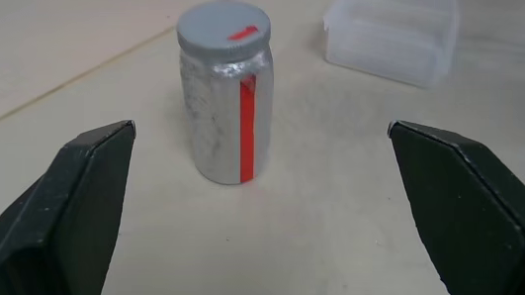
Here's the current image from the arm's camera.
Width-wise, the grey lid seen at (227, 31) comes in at 4.9cm.
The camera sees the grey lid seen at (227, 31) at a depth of 20.4cm.
